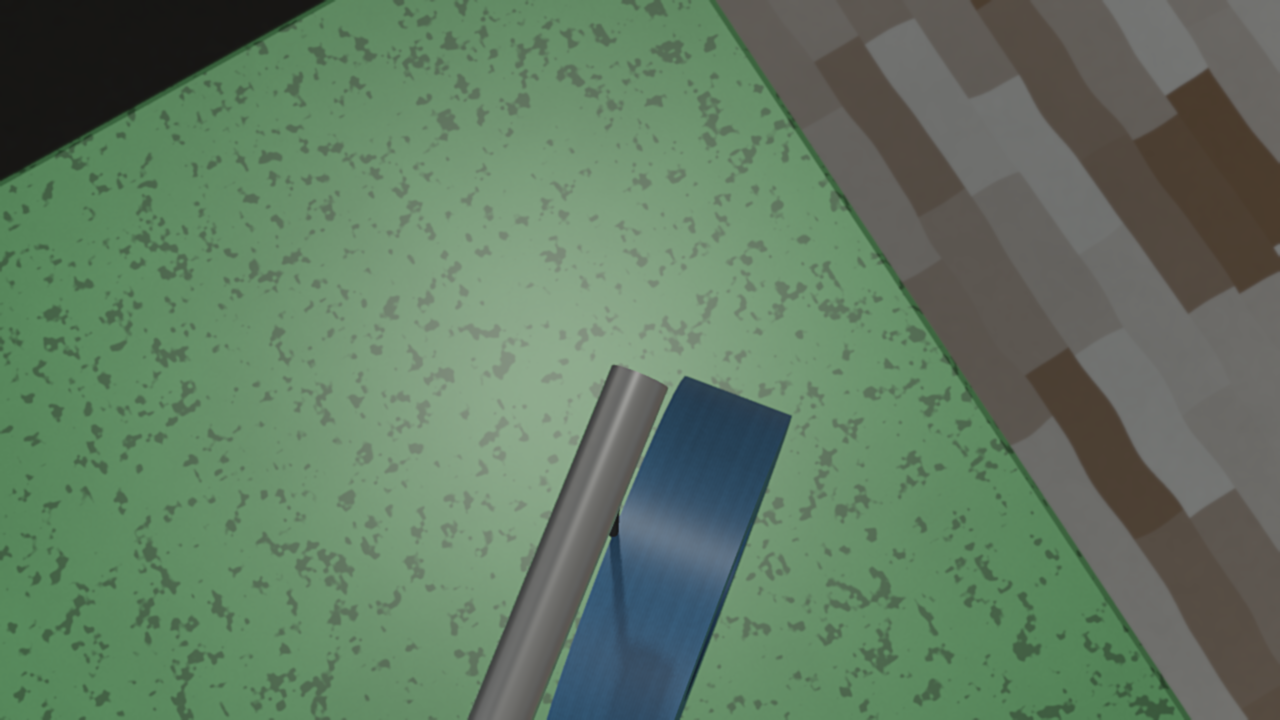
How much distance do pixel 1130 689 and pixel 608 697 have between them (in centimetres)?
23.1

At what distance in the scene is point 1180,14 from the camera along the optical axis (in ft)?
4.41

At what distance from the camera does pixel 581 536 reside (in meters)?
0.34

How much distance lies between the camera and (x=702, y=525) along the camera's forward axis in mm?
411

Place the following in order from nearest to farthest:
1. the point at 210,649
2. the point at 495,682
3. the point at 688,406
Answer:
the point at 495,682, the point at 688,406, the point at 210,649

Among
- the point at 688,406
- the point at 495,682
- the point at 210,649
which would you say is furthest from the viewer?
the point at 210,649

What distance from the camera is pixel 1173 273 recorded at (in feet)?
4.29

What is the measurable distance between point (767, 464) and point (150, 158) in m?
0.27

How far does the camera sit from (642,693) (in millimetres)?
411

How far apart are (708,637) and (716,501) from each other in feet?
0.17

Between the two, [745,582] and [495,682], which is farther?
[745,582]

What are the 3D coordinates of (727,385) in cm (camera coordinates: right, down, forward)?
(2.1, 0.6, 62.6)

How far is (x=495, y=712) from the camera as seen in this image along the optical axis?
33.7 centimetres

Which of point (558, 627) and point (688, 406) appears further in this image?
point (688, 406)

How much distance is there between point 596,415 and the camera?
1.126ft

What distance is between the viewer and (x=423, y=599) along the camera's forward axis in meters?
0.61

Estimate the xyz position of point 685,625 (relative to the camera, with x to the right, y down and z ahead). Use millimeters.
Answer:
(7, 41, 408)

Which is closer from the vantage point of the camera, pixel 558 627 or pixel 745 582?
pixel 558 627

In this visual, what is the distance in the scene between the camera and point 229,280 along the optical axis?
2.070 feet

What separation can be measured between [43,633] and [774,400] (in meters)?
0.18

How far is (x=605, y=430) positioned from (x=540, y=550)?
18 millimetres

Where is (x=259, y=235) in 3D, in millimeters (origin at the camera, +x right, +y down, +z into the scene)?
(-91, -30, 634)

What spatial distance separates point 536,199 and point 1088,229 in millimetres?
721
